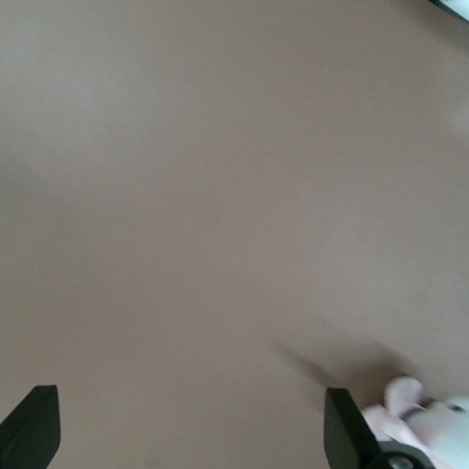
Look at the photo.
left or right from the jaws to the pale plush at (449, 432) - right
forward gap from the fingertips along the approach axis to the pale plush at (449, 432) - 10.3 in
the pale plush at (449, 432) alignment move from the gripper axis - 9.2 in right and 5.7 in down
